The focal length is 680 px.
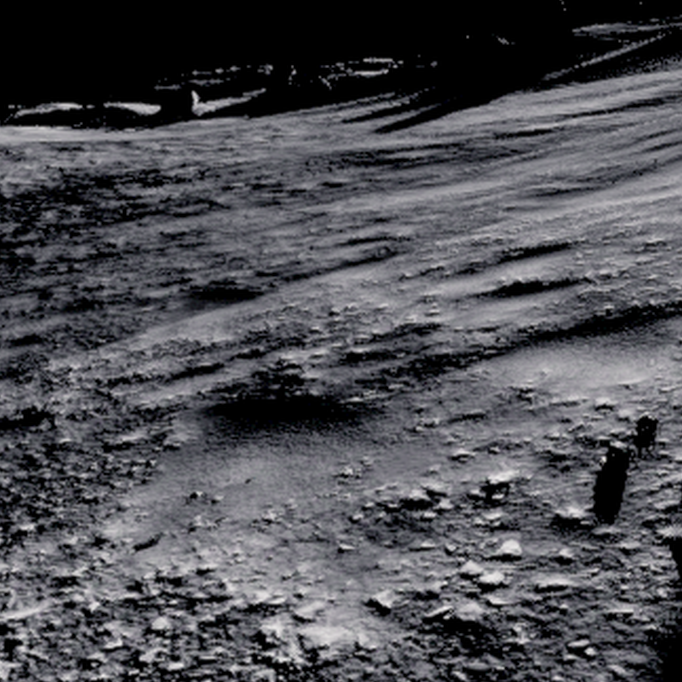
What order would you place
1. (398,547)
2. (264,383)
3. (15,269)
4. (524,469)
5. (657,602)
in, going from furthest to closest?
1. (15,269)
2. (264,383)
3. (524,469)
4. (398,547)
5. (657,602)

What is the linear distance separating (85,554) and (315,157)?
66.1 feet

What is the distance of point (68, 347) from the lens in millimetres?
7195

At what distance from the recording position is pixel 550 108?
981 inches

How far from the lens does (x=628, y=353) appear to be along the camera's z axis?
9.88 feet

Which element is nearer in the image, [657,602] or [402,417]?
[657,602]

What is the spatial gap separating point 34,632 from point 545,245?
4.72 meters

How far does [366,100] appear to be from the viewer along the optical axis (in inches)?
2478

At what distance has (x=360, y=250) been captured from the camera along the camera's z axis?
8.08 meters

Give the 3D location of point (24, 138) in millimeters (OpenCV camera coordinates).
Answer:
(-24466, -15454, 52480)

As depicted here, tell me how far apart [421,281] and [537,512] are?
3771 mm

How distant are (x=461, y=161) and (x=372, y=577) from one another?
46.6ft

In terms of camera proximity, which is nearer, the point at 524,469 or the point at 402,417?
the point at 524,469

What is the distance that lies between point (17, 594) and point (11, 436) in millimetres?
2345

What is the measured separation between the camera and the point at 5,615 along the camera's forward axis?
2.40 meters

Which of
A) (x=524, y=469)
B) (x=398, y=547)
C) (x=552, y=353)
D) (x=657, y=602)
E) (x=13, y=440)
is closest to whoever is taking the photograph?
(x=657, y=602)

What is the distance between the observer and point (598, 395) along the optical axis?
2.69 meters

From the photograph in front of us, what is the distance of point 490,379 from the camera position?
3220 mm

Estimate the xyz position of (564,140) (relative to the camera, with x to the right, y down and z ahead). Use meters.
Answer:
(4.78, -4.25, 15.21)

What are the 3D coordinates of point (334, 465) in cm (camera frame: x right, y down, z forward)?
(-3, 53, 282)

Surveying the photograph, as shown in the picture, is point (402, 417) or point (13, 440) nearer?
point (402, 417)

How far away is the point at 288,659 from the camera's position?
172 centimetres

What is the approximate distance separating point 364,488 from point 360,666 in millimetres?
943
